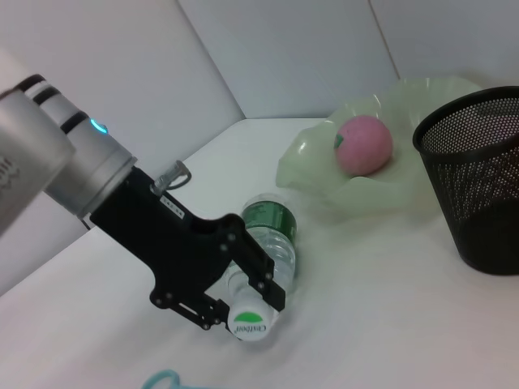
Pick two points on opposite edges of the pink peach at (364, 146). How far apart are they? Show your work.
Physical span ≈ 6.2 cm
Endpoints: (334, 146), (392, 146)
Span in the image = 392 - 334 = 58 px
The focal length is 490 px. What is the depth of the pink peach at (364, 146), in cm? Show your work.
Depth = focal length · physical span / span in the image = 490 · 6.2 / 58 = 52.4 cm
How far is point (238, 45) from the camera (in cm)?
82.4
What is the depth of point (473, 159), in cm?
29.8
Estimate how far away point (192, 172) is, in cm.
85.8
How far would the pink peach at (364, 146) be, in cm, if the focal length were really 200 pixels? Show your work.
Depth = focal length · physical span / span in the image = 200 · 6.2 / 58 = 21.4 cm
